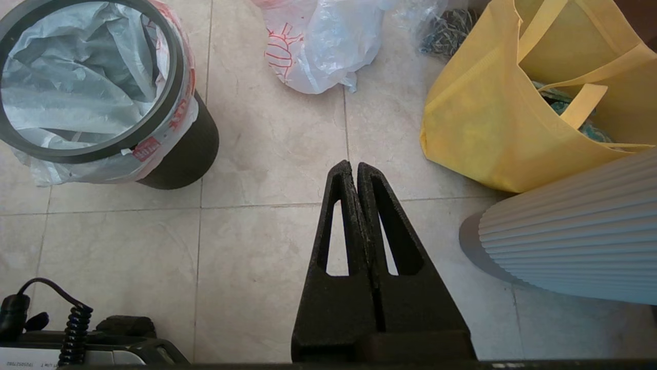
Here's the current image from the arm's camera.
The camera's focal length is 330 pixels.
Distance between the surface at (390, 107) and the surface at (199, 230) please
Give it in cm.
I get 46.3 cm.
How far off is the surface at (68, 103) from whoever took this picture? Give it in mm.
Around 493 mm.
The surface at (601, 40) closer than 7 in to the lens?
No
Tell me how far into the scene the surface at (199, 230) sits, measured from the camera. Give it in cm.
I'd say 63.9 cm.
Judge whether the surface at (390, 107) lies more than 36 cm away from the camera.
Yes
